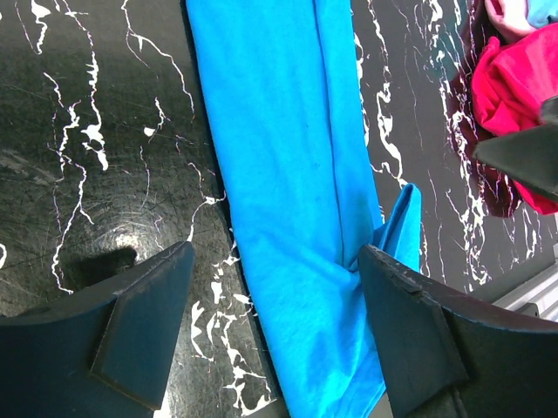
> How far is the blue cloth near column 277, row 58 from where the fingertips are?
The fingertips are 17.6 centimeters from the blue cloth near column 277, row 58.
